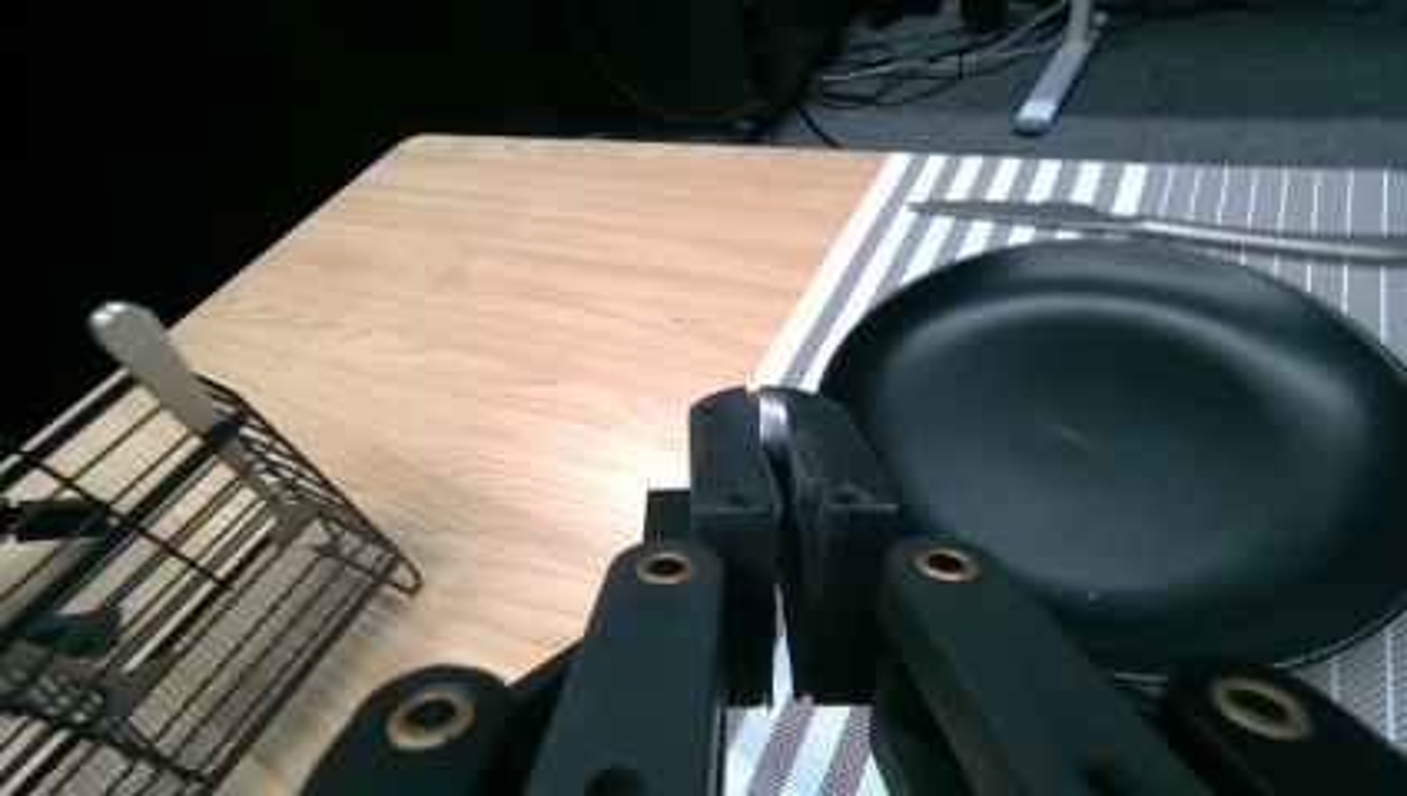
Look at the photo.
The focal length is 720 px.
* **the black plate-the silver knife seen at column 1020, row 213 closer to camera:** The black plate
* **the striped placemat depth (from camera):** 250 millimeters
